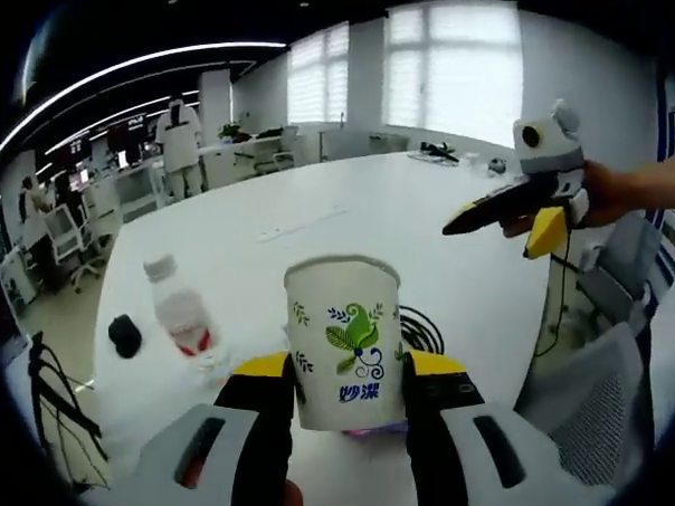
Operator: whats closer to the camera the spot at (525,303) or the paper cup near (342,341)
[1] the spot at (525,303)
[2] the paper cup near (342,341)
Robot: 2
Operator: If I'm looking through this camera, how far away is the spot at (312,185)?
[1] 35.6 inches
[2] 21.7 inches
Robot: 1
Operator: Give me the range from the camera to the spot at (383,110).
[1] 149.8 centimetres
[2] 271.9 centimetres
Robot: 2
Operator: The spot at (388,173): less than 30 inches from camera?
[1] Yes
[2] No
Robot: 2
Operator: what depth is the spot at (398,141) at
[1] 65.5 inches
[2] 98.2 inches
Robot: 2
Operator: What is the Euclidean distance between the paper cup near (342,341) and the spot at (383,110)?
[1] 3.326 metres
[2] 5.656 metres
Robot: 1
